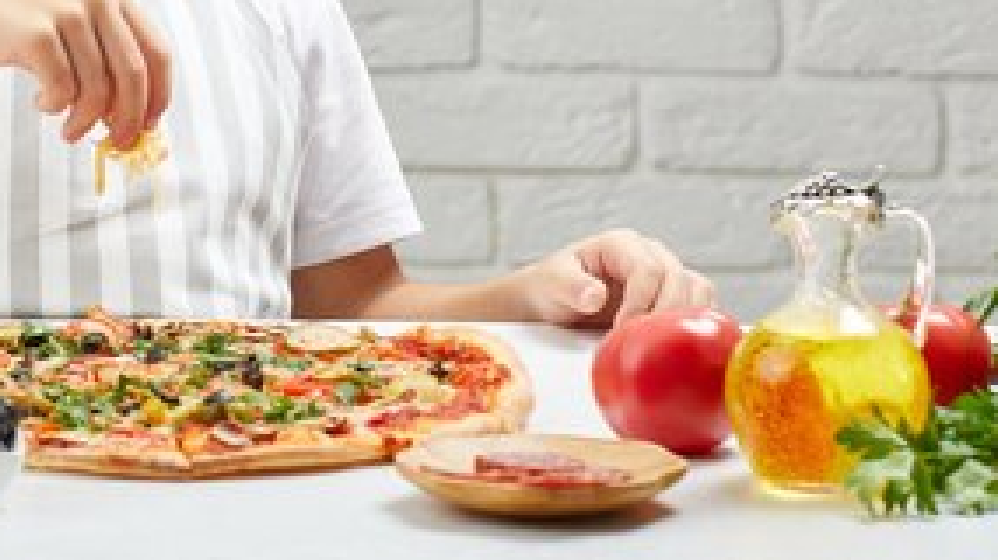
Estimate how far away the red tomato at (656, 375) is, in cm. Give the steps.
Opposite edges: (589, 381), (726, 381)
Physical size: about 5.3 cm
Size in the image = 726 - 589 = 137 px
Focal length: about 5510 px
Depth = focal length * physical size / size in the image = 5510 * 5.3 / 137 = 213.2 cm
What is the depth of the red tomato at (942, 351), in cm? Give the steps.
Opposite edges: (908, 302), (956, 399)
Physical size: about 4.4 cm
Size in the image = sqrt((956 - 908)^2 + (399 - 302)^2) = 108 px
Depth = focal length * physical size / size in the image = 5510 * 4.4 / 108 = 224.5 cm
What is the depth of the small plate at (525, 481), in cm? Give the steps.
Opposite edges: (397, 468), (689, 468)
Physical size: about 10.9 cm
Size in the image = 689 - 397 = 292 px
Depth = focal length * physical size / size in the image = 5510 * 10.9 / 292 = 205.7 cm
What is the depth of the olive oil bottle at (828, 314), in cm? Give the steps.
Opposite edges: (832, 173), (828, 496)
Physical size: about 12.2 cm
Size in the image = sqrt((832 - 828)^2 + (496 - 173)^2) = 323 px
Depth = focal length * physical size / size in the image = 5510 * 12.2 / 323 = 208.1 cm
